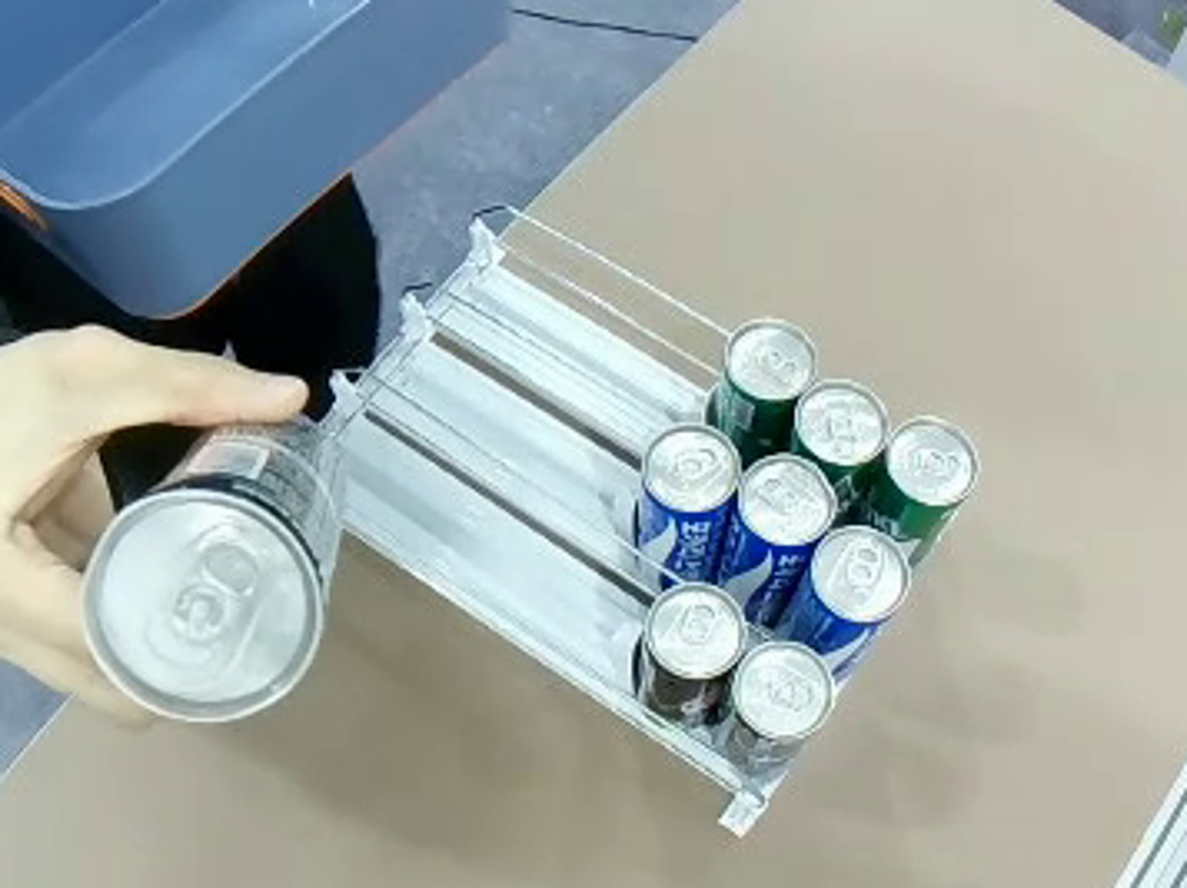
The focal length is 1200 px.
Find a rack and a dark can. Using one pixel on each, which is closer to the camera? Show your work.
Rack: pixel (500, 427), depth ≈ 78.0 cm
Dark can: pixel (693, 636), depth ≈ 60.2 cm
Depths: 60.2 < 78.0
Answer: dark can
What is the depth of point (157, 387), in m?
0.36
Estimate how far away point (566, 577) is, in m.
0.74
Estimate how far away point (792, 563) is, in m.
0.62
